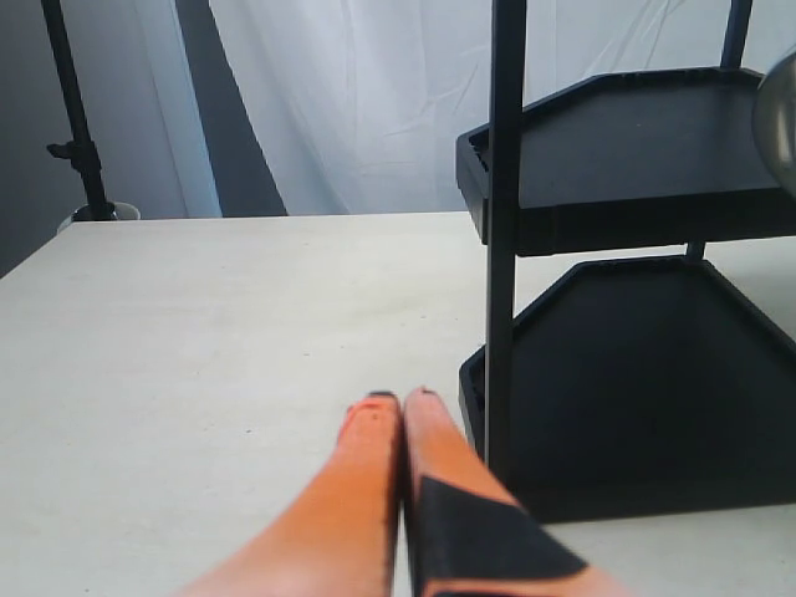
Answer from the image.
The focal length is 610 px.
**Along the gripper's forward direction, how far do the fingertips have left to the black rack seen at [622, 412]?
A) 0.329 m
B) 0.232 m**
B

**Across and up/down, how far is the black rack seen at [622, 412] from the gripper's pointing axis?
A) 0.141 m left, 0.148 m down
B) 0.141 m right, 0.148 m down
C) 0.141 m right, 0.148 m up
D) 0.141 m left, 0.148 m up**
B

